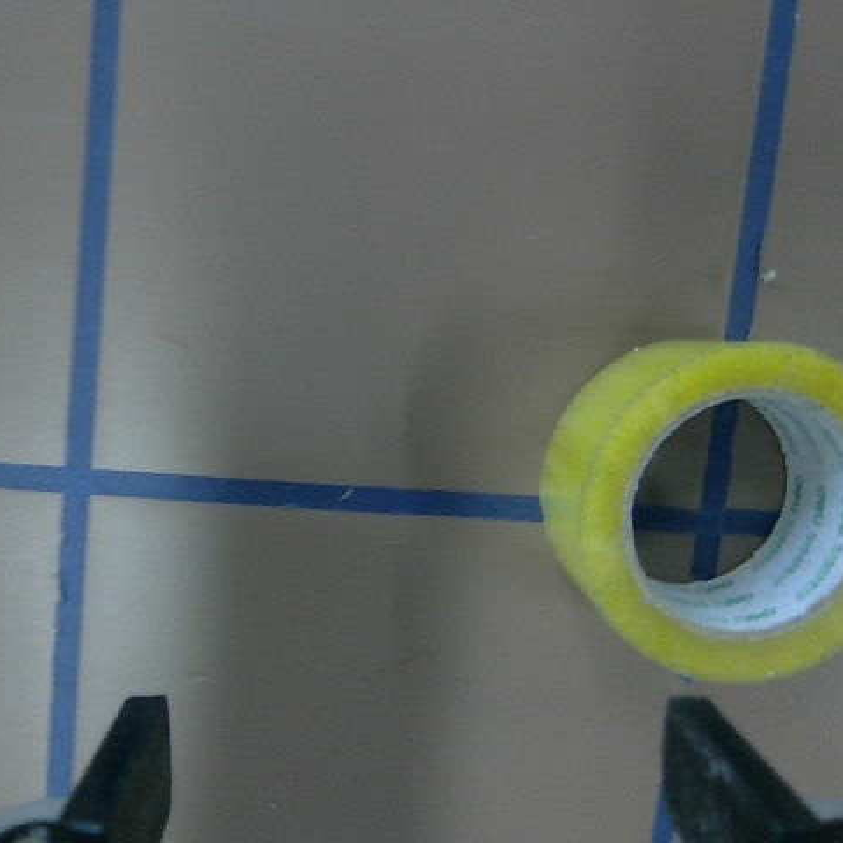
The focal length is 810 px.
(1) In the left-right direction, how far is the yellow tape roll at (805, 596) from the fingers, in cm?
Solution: 14.4 cm right
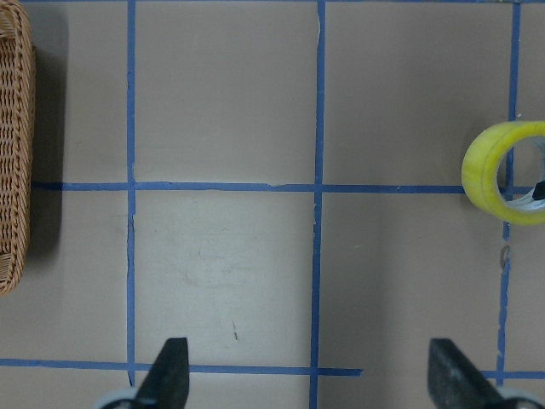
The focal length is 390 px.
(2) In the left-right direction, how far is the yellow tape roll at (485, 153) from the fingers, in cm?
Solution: 22.6 cm right
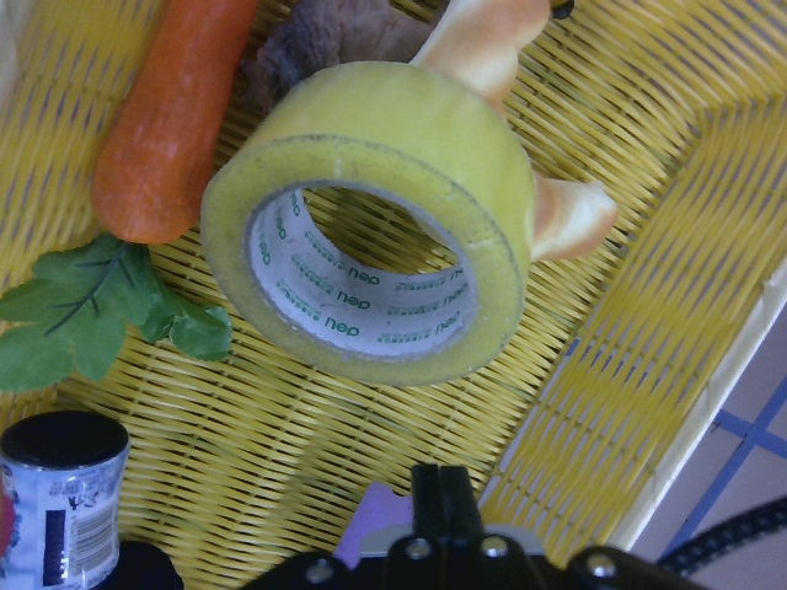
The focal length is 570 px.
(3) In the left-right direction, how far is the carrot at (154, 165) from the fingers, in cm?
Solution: 9.9 cm left
